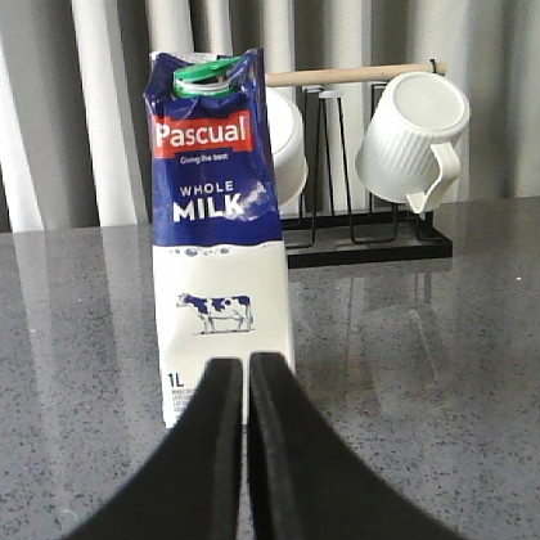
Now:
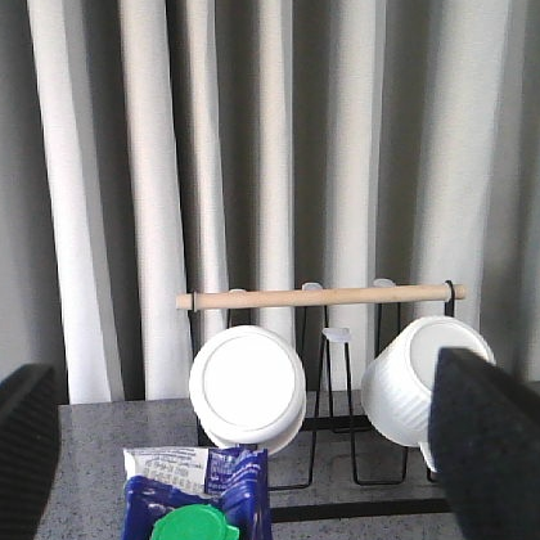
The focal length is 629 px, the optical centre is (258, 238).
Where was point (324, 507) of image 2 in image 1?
[326, 257]
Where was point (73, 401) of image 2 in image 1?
[103, 223]
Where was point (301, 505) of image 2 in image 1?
[307, 253]
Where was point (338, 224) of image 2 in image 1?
[335, 42]
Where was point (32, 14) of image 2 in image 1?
out of view
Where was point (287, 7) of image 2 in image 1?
out of view
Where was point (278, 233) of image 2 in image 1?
[280, 50]
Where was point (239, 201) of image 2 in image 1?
[245, 27]
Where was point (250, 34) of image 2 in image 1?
out of view
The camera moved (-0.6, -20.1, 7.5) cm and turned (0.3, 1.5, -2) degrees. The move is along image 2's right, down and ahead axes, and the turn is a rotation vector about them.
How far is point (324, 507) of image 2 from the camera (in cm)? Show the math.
Match in image 1: (326, 257)
Lens distortion: small
Without the rotation = (326, 257) rotated by (-0.3, -1.5, 2) degrees = (309, 262)
Shift in y = 262 - 507 = -245 px
Pixels from centre = 262 - 238 = 24 px
Depth = (focal length * move down - pixels from centre * move ahead) / shift = (629 * (-20.1) - 24 * 7.5) / (-245) = (-12642.9 - 180) / (-245) = -12822.9 / (-245) = 52.3 cm
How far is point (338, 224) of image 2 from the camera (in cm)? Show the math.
Match in image 1: (335, 42)
Lens distortion: small
Without the rotation = (335, 42) rotated by (-0.3, -1.5, 2) degrees = (325, 49)
Shift in y = 49 - 224 = -175 px
Pixels from centre = 49 - 238 = -189 px
Depth = (focal length * move down - pixels from centre * move ahead) / shift = (629 * (-20.1) - (-189) * 7.5) / (-175) = (-12642.9 - (-1417.5)) / (-175) = -11225.4 / (-175) = 64.1 cm
